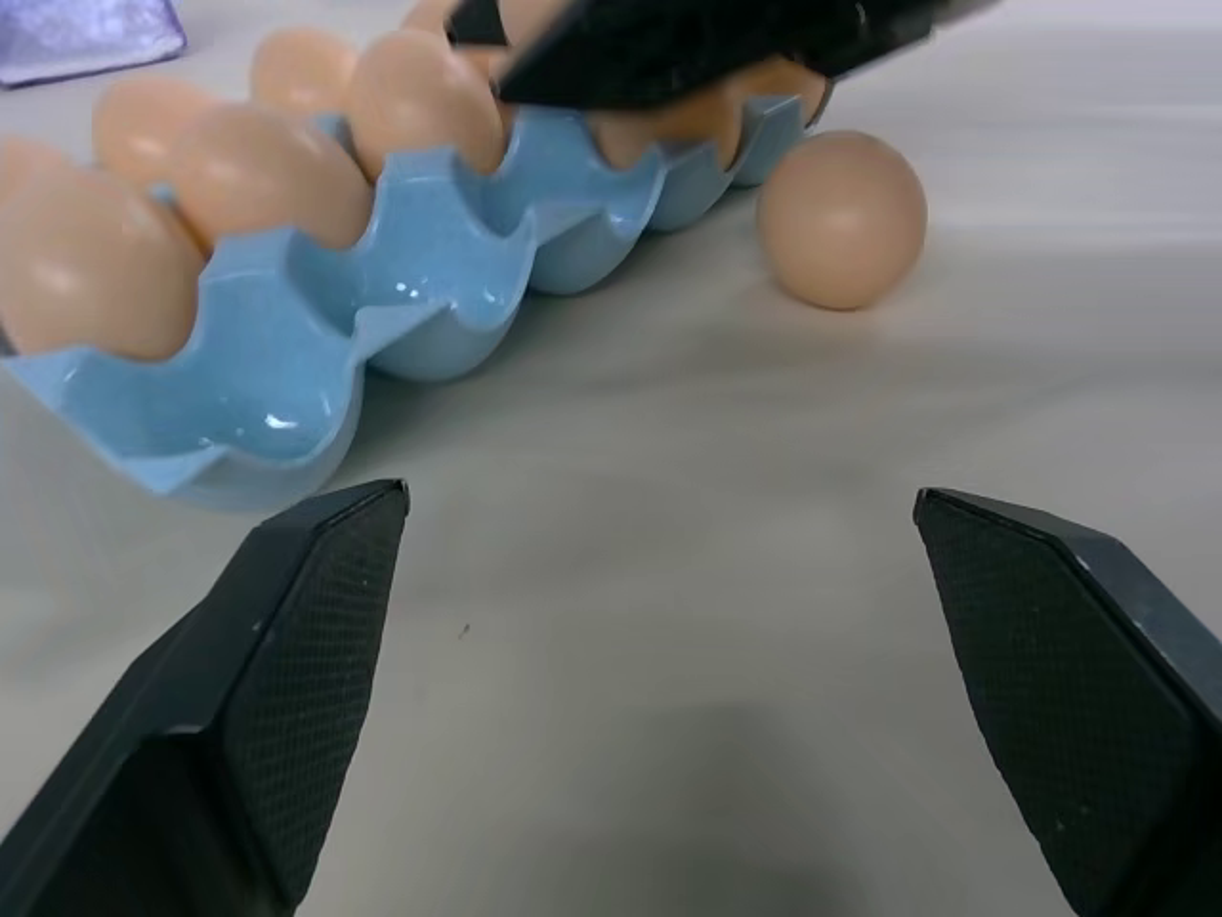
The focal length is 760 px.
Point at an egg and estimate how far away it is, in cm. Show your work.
Position in the image: (842, 218)
Edge pixels: (779, 282), (901, 159)
Span in pixels = √((901 − 779)² + (282 − 159)²) = 173 px
True span ≈ 4.2 cm
Depth = focal length × true span / span in pixels = 760 × 4.2 / 173 = 18.5 cm
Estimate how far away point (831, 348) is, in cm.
19.2
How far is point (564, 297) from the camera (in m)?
0.22
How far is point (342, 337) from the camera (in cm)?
16.0
